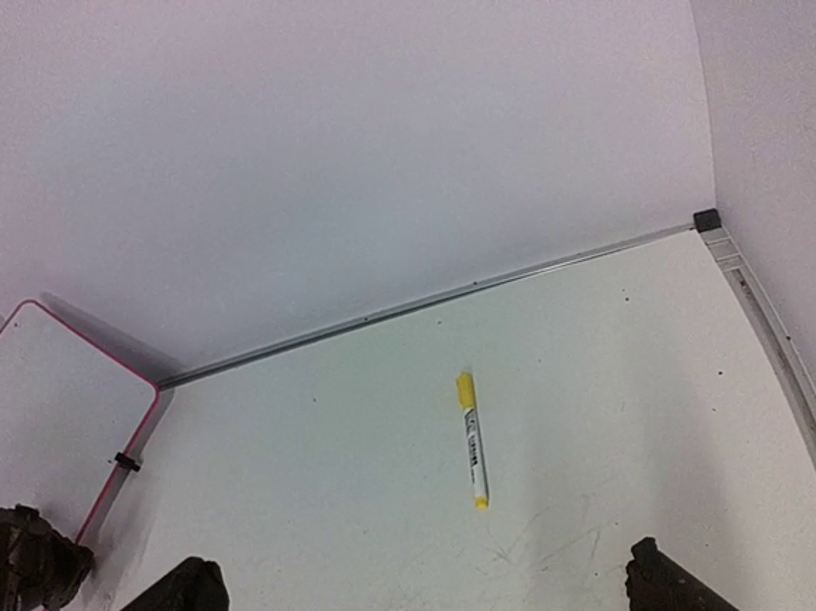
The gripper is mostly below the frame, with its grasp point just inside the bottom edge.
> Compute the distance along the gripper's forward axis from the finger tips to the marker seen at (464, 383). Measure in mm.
346
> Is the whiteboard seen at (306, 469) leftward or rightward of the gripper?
left
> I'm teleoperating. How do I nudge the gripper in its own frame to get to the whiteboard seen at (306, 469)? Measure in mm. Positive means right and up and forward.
-121, -250, 324
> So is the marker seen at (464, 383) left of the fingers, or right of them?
right
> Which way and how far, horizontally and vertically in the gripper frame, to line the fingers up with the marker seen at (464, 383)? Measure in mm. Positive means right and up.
41, -158
